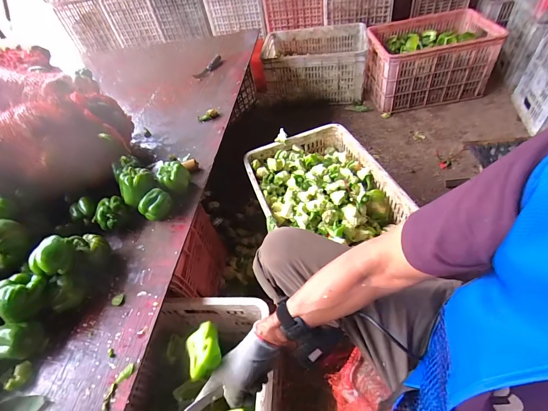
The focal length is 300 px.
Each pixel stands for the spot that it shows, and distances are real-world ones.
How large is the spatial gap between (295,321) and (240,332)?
1.375 ft

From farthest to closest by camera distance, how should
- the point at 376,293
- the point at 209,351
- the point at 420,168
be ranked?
the point at 420,168 > the point at 209,351 > the point at 376,293

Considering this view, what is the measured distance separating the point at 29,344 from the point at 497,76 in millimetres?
1902

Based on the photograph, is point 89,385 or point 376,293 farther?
point 89,385

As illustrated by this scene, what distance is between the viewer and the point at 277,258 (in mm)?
520

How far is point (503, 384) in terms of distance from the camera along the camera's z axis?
18.3 centimetres

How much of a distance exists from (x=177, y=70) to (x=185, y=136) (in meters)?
0.741

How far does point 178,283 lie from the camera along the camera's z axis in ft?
2.263

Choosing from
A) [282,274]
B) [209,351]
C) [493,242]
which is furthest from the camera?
[282,274]

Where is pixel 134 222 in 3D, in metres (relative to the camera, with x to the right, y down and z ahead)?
(-0.347, 0.043, 0.743)

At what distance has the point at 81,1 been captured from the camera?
183.2 cm

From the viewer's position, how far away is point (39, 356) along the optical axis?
0.571 m

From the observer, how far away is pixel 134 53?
4.996ft

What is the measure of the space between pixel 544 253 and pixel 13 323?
0.782 metres

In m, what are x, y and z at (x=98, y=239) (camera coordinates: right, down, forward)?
(-0.392, 0.077, 0.668)

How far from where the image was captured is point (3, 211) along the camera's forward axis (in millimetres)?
640

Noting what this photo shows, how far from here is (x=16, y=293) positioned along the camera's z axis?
549 millimetres

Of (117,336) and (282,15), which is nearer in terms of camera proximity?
(117,336)

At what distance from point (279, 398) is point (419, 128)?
1167 mm

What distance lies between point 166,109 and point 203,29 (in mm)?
952

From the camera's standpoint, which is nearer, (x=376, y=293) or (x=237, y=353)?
(x=376, y=293)

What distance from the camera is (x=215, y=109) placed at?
1.012 metres

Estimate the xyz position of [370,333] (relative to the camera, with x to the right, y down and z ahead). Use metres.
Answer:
(0.152, 0.201, 0.468)
